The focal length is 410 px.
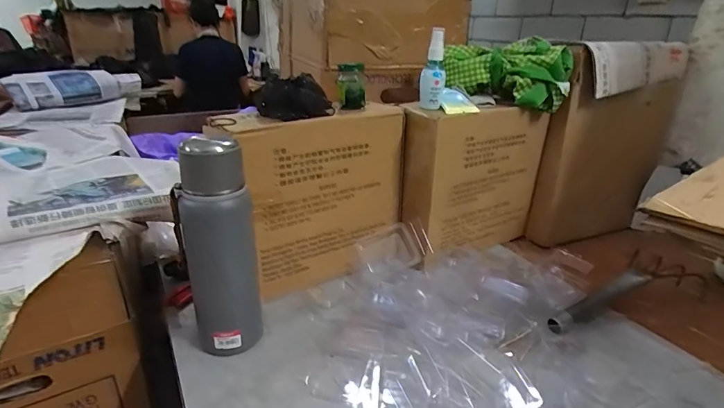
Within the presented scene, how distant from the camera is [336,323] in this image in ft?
1.963

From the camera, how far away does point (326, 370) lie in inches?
20.52

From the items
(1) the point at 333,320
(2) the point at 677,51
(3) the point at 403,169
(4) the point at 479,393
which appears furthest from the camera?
(2) the point at 677,51

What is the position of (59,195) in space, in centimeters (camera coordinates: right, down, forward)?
(-41.3, -1.2, 56.4)

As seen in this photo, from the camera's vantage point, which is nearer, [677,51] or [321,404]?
[321,404]

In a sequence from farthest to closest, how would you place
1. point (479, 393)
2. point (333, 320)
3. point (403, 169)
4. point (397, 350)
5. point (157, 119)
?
point (157, 119), point (403, 169), point (333, 320), point (397, 350), point (479, 393)

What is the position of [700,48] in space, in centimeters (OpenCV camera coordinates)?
(69.5, -31.9, 84.9)

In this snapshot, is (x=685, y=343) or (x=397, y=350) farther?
(x=685, y=343)

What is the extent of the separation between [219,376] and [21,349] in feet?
0.937

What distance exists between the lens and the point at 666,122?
2.887ft

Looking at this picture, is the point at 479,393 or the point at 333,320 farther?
the point at 333,320

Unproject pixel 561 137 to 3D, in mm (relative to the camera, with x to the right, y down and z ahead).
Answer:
(370, -124, 765)

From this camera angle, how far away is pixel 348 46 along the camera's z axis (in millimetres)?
802

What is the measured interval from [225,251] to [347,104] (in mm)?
295

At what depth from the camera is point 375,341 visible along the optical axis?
0.555 m

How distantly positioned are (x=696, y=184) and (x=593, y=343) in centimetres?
23.8

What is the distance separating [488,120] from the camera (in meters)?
0.677

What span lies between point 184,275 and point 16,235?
0.783 feet

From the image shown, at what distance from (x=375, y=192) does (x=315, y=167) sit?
125mm

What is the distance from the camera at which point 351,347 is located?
55.4 centimetres

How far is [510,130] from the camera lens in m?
0.721

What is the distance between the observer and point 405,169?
696 millimetres

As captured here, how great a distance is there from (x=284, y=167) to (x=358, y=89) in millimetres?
173
